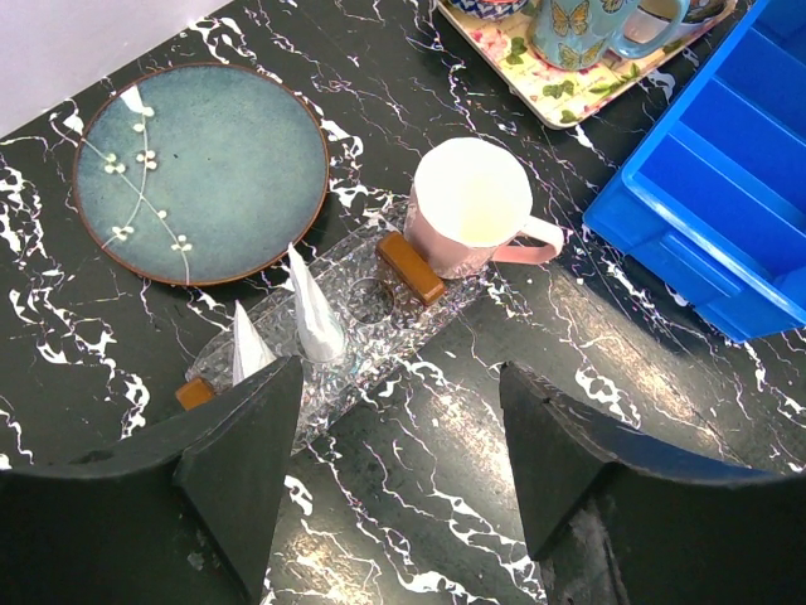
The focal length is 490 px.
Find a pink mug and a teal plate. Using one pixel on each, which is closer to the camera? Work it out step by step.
Pink mug: at (471, 192), depth ≈ 33.8 cm
Teal plate: at (199, 179), depth ≈ 43.5 cm
Depths: 33.8 < 43.5
Closer: pink mug
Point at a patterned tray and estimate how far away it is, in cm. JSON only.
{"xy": [563, 97], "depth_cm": 50.5}
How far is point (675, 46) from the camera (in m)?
0.53
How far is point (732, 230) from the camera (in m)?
0.46
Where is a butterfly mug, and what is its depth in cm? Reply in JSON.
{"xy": [572, 30], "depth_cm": 46.0}
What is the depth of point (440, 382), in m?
0.42
